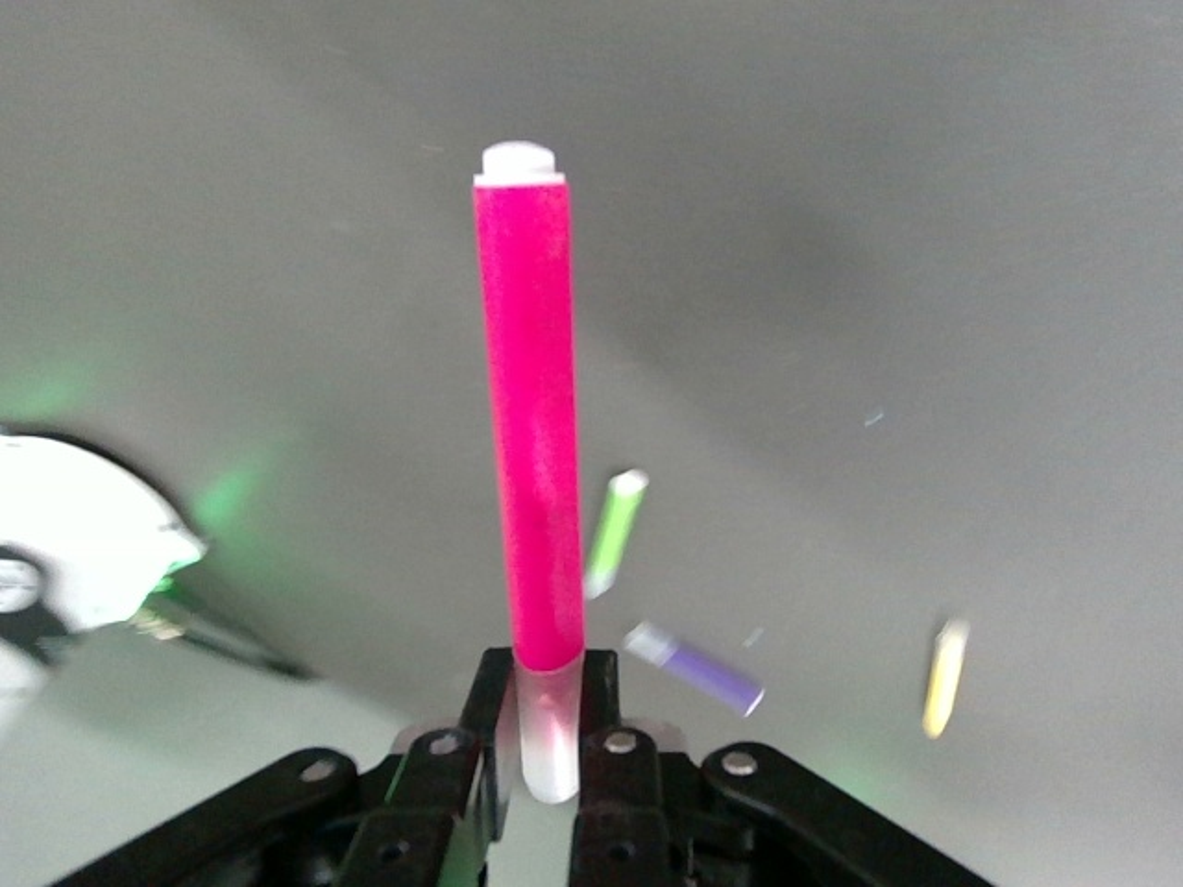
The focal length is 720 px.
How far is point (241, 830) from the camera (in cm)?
9.6
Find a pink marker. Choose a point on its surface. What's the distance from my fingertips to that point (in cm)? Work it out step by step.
Where the fingertips would meet: at (552, 722), depth ≈ 16.4 cm
Pink marker: at (520, 193), depth ≈ 11.1 cm
Forward = object depth - fingertip depth = 11.1 - 16.4 = -5.3 cm
Right of the fingertips ≈ -0.2 cm
Down from the fingertips ≈ -10.2 cm
Straight-line distance = √(forward² + right² + down²) = √((-5.3)² + (-0.2)² + (-10.2)²) = 11.5 cm
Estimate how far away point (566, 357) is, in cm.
12.2
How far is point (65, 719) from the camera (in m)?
0.878
